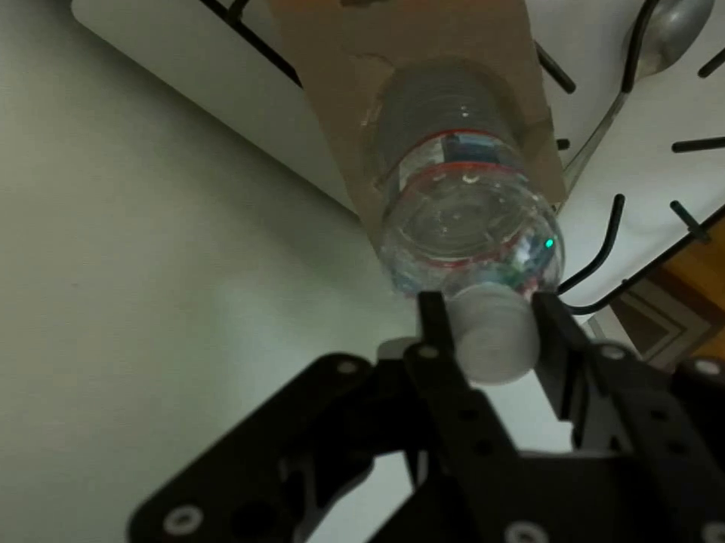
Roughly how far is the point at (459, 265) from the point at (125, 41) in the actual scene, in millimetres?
~285 mm

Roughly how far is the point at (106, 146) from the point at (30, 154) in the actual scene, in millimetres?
~44 mm

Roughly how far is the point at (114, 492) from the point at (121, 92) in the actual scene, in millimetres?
~259 mm

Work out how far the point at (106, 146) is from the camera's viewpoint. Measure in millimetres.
~307 mm

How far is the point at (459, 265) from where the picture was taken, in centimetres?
~19.1 cm

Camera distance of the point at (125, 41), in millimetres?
~357 mm

